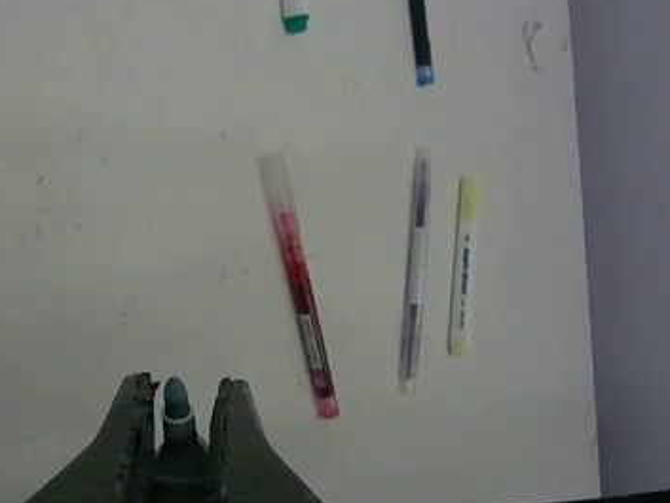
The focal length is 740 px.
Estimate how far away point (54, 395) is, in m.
0.281
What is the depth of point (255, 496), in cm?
8.8
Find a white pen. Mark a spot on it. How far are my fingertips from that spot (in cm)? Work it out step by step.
Where the fingertips would meet: at (204, 392), depth ≈ 14.8 cm
White pen: at (471, 186), depth ≈ 52.1 cm
Forward = object depth - fingertip depth = 52.1 - 14.8 = 37.3 cm
Right of the fingertips ≈ 16.8 cm
Down from the fingertips ≈ -8.3 cm
Distance = √(forward² + right² + down²) = √(37.3² + 16.8² + (-8.3)²) = 41.7 cm
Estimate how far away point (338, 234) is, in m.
0.411
